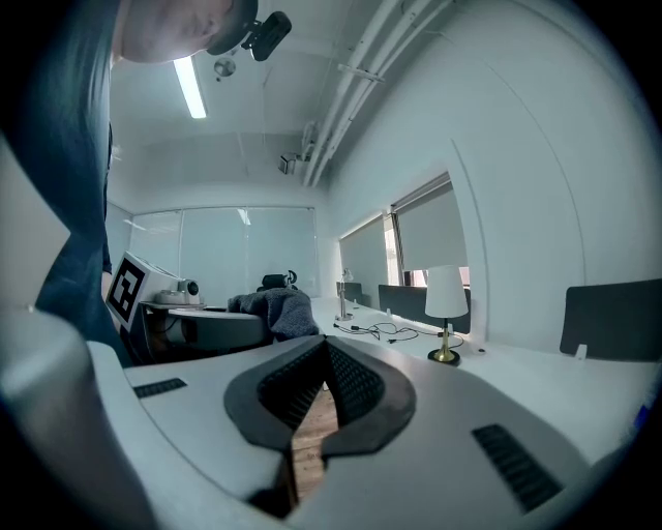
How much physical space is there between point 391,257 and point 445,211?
730 millimetres

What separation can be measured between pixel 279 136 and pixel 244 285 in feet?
9.652

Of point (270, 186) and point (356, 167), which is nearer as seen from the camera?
point (356, 167)

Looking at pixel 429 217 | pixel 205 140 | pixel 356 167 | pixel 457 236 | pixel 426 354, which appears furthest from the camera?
pixel 205 140

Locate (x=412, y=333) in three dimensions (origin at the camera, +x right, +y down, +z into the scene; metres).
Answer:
(0.482, 0.421, 0.810)

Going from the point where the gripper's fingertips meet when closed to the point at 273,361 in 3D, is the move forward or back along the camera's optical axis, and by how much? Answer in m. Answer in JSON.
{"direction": "back", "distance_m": 0.036}

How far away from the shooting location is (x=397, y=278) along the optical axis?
151.8cm

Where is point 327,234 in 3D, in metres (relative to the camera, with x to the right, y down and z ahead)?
(-0.049, -0.520, 2.909)

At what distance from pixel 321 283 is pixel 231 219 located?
6.378 ft

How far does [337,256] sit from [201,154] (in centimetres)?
352.9

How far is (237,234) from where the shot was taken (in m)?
2.427

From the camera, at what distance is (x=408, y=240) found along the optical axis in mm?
1371

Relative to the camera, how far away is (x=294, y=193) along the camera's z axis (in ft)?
9.231

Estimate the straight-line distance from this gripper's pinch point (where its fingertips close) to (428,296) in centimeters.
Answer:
55.9

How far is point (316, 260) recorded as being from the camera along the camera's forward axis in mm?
2781

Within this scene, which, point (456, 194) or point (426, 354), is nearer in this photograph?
point (426, 354)

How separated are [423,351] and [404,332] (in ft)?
0.814

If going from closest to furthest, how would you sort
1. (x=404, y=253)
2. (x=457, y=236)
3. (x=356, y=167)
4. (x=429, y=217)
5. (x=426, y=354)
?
(x=426, y=354) < (x=457, y=236) < (x=429, y=217) < (x=404, y=253) < (x=356, y=167)

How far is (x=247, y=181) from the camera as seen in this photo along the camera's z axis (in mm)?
2562

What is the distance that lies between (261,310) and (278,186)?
313.3cm

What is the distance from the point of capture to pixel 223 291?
225.0 cm

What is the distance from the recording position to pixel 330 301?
2.172 metres

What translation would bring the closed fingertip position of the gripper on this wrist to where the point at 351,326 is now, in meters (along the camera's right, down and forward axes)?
(0.153, 0.391, 0.919)

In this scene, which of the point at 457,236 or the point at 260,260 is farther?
the point at 260,260

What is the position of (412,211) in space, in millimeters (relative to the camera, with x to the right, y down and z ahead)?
(745, -457, 1289)

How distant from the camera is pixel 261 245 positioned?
2.529 meters

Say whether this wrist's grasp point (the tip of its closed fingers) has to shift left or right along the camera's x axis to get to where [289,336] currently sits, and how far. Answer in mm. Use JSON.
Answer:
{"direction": "left", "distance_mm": 24}
